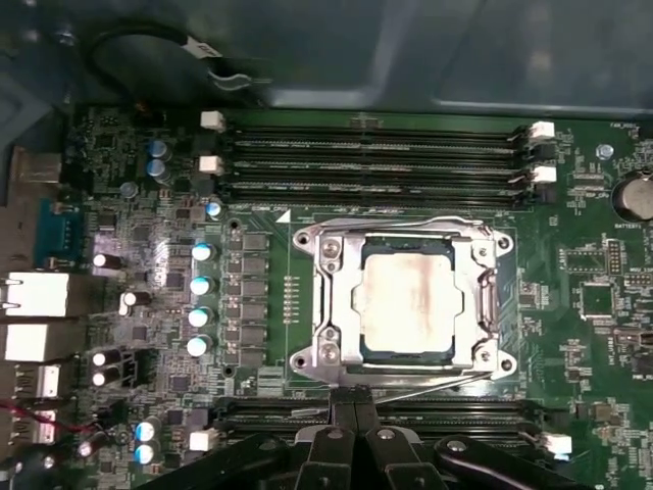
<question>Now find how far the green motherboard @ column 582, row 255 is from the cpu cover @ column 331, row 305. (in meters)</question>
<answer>0.122 m</answer>
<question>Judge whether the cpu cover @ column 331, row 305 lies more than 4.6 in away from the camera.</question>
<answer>yes</answer>
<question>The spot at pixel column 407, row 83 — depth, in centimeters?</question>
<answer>17.3 cm</answer>
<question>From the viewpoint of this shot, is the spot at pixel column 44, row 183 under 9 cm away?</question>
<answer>no</answer>
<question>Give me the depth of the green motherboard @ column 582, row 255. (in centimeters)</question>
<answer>19.1 cm</answer>
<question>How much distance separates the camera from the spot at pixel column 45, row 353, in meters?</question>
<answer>0.153 m</answer>
